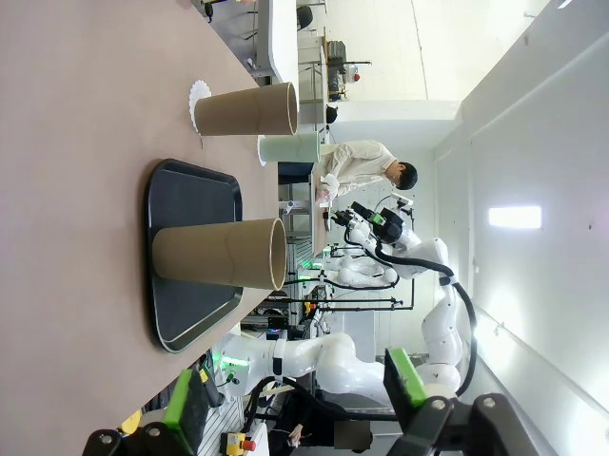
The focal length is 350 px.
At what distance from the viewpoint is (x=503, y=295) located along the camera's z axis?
9.442ft

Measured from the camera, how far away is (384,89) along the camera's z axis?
396.0cm

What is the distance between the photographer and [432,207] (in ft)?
15.62

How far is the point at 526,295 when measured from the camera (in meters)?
2.47

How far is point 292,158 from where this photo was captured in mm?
905

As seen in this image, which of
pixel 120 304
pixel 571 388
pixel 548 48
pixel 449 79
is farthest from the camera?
pixel 449 79

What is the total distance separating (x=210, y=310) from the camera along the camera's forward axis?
59.7 centimetres

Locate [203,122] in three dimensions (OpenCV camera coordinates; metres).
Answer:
(-0.151, -0.180, 0.516)

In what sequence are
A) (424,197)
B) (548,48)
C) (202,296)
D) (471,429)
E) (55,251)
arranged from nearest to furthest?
1. (471,429)
2. (55,251)
3. (202,296)
4. (548,48)
5. (424,197)

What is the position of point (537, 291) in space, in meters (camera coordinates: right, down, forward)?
(1.945, 0.456, 2.323)

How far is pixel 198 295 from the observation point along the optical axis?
545 millimetres

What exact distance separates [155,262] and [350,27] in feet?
14.77

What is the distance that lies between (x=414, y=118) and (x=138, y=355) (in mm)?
4069

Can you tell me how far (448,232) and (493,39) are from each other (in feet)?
8.94

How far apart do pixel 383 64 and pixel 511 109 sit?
180.5cm

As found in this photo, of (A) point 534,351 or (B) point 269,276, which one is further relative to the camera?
(A) point 534,351

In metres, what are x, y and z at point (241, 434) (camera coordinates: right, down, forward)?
(-0.183, 0.639, 0.970)

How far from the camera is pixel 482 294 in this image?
10.961ft

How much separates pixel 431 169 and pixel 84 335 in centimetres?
503.0

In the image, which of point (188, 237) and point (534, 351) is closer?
point (188, 237)

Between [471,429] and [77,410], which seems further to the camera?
[77,410]

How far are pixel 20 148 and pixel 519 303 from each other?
10.777ft

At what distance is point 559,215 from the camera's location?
207.5cm
